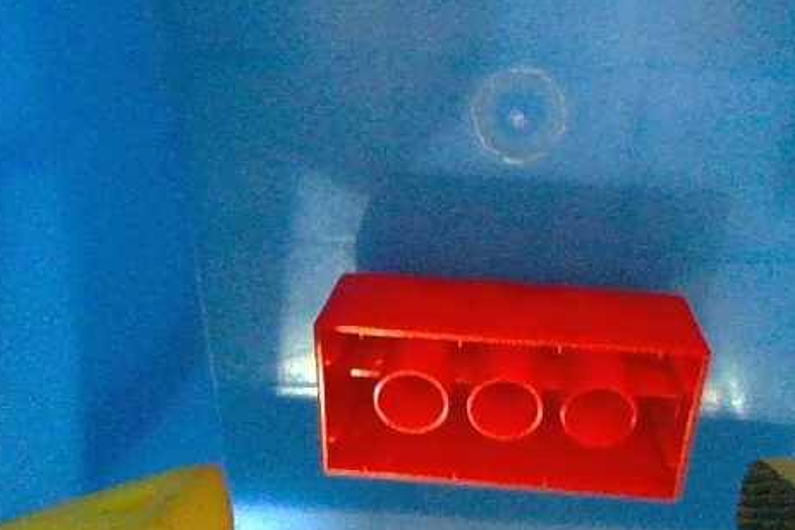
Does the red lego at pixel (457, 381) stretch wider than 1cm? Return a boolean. True
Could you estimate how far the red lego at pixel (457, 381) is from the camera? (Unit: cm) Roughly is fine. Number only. 12
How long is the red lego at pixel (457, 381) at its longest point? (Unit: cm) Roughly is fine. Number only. 7
